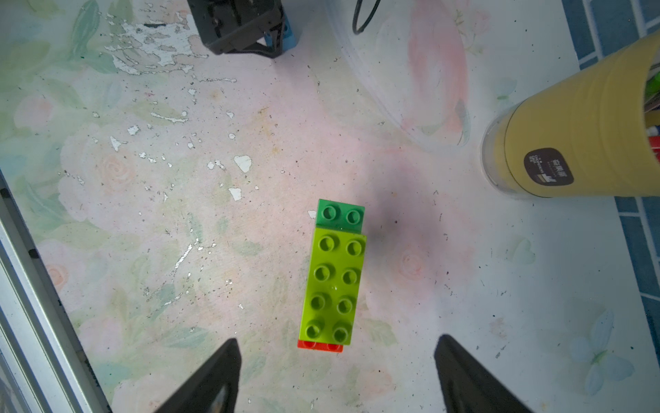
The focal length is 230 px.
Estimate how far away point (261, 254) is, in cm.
28.7
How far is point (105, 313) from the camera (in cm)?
27.1
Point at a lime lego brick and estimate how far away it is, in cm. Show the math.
Location: (338, 247)
Edge pixels: (324, 343), (341, 231)
Size in pixels = √((341 - 324)² + (343 - 231)²) = 113 px
True size ≈ 7.1 cm
Depth = focal length · true size / size in pixels = 230 · 7.1 / 113 = 14.5 cm
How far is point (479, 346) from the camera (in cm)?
32.2
